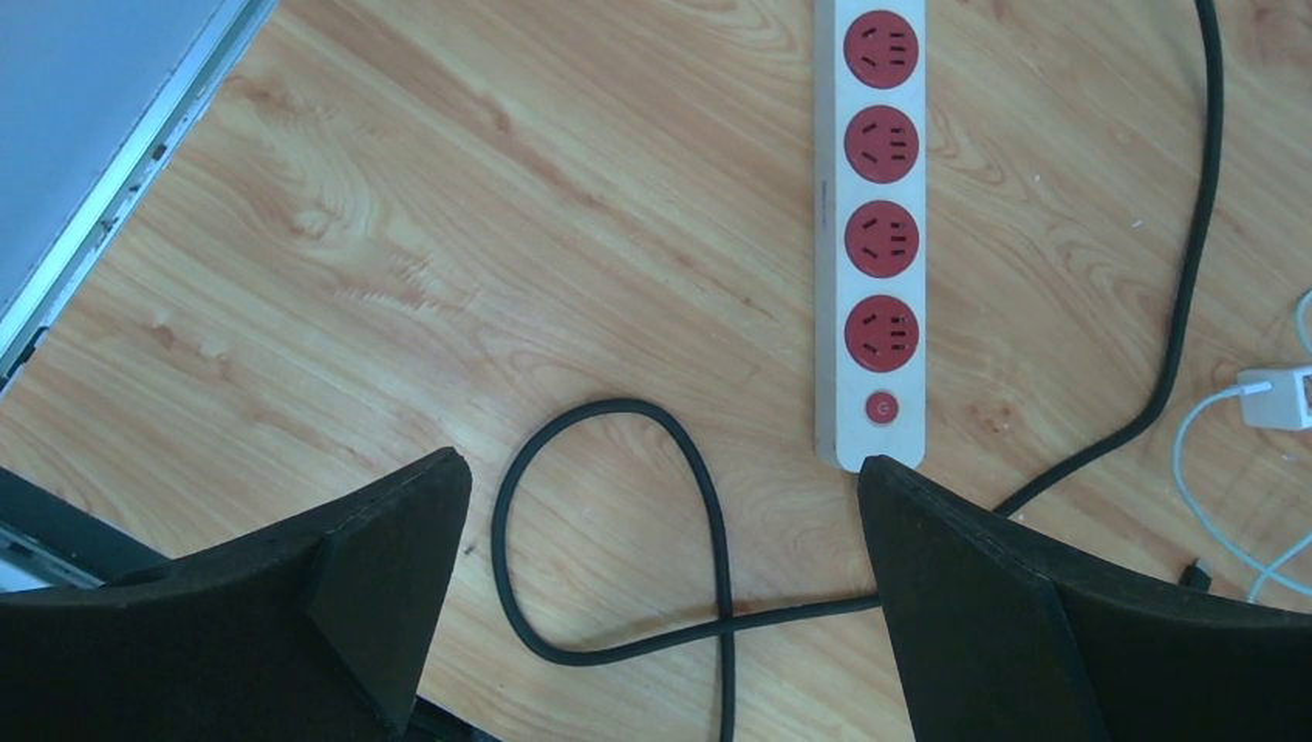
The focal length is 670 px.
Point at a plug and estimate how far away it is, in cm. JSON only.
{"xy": [1277, 408], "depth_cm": 35.4}
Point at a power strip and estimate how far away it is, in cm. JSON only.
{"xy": [871, 70], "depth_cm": 31.3}
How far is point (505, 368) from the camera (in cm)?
32.4
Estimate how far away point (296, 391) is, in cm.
31.2
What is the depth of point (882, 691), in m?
0.352
